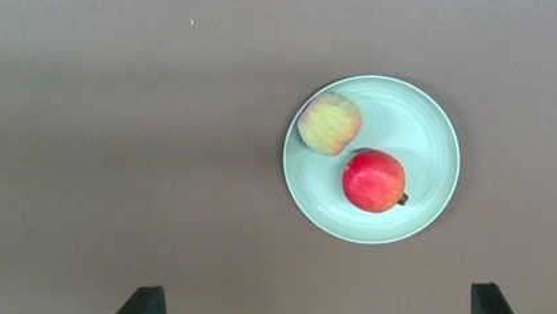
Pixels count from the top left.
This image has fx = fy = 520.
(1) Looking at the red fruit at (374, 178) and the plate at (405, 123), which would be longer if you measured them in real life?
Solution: plate
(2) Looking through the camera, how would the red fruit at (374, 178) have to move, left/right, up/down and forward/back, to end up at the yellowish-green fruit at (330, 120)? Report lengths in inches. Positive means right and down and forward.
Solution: -2.0, -2.7, -0.2
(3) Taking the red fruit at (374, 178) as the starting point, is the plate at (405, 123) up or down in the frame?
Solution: up
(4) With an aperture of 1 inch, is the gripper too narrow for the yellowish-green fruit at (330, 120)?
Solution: Yes.
